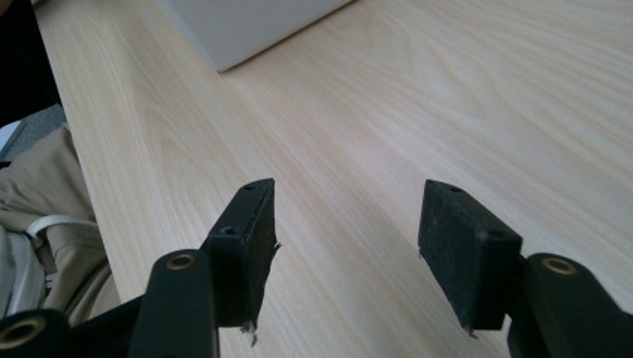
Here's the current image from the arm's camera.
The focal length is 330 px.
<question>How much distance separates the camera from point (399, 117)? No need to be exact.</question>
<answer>Approx. 20 cm.</answer>
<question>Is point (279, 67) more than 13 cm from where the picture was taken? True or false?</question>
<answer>True.</answer>
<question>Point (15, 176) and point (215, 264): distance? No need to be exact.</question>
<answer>Approx. 46 cm.</answer>
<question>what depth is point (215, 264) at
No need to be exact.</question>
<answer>Approx. 7 cm.</answer>
